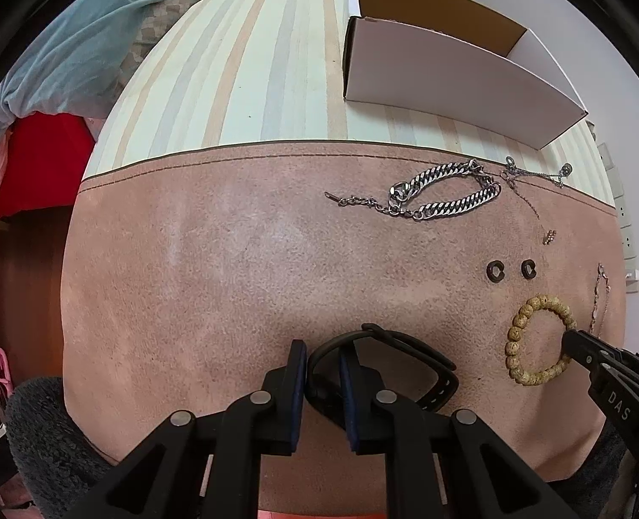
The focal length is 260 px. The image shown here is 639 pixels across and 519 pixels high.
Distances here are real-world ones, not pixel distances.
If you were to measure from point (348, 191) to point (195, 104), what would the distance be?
0.137 meters

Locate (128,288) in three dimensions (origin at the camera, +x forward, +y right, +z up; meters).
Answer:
(0.133, -0.121, -0.016)

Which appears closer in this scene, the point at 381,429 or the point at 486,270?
the point at 381,429

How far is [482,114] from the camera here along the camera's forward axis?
14.3 cm

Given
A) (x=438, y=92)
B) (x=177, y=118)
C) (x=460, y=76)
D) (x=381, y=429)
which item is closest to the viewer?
(x=381, y=429)

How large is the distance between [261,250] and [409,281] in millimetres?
81

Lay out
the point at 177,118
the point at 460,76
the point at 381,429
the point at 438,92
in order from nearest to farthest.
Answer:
1. the point at 381,429
2. the point at 460,76
3. the point at 438,92
4. the point at 177,118

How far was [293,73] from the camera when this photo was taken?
162 mm

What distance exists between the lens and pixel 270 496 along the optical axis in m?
0.110

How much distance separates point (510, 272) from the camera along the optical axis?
0.137m

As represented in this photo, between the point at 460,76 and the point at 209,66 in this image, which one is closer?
the point at 460,76

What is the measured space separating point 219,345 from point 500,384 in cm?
17.4

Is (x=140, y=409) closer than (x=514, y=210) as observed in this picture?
Yes

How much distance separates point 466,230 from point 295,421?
0.454 feet

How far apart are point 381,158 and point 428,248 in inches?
2.39

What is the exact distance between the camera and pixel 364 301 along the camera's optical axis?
0.437 feet

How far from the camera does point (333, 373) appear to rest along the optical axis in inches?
4.93

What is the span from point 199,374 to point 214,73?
223 mm

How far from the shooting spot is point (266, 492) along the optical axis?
0.363 feet

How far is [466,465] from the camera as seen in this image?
1.63 inches

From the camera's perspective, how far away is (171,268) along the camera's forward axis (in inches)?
5.34

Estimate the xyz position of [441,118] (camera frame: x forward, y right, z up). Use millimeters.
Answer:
(156, 88, 105)

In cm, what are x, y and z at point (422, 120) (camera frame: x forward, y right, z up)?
(15.5, 7.1, 9.9)
